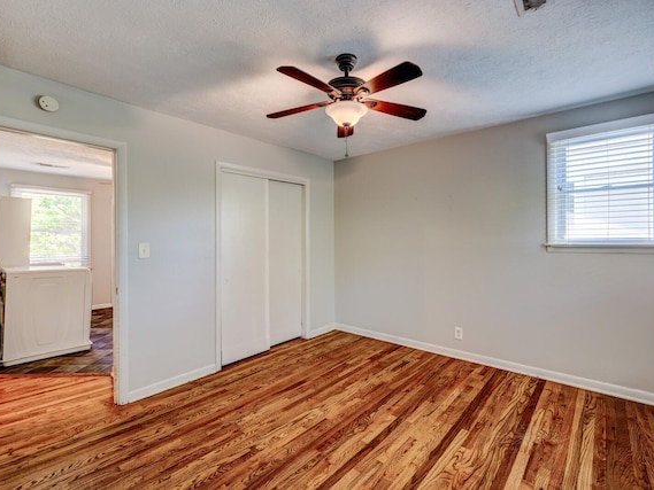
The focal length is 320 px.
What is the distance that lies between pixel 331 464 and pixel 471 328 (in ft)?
7.05

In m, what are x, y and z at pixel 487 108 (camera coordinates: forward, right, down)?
(2.71, 1.37, -1.17)

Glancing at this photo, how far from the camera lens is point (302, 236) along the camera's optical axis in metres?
4.26

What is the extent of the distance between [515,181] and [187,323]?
11.1 feet

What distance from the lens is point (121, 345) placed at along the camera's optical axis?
8.56ft

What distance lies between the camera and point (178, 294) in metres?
2.97

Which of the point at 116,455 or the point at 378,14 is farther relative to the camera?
the point at 116,455

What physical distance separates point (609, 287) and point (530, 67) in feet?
6.21

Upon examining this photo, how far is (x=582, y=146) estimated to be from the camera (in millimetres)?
2700

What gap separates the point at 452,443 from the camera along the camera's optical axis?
6.73 ft

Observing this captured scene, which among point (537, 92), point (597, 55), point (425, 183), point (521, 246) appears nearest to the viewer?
point (597, 55)

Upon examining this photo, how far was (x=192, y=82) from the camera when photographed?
230 cm

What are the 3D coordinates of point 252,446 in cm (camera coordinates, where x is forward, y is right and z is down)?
(206, -47, 129)

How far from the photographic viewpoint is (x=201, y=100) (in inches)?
102

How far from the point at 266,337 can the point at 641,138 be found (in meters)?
3.94

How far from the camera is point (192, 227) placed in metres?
3.07

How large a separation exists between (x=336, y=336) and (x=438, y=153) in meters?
2.61

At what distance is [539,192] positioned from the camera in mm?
2901

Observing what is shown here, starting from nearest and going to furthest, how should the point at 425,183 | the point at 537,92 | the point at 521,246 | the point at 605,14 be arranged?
1. the point at 605,14
2. the point at 537,92
3. the point at 521,246
4. the point at 425,183

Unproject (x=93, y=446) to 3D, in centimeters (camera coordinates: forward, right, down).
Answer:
(208, -148, 128)

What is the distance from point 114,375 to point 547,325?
382 cm

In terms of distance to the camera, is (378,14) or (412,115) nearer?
(378,14)

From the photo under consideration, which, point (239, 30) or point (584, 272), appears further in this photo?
point (584, 272)
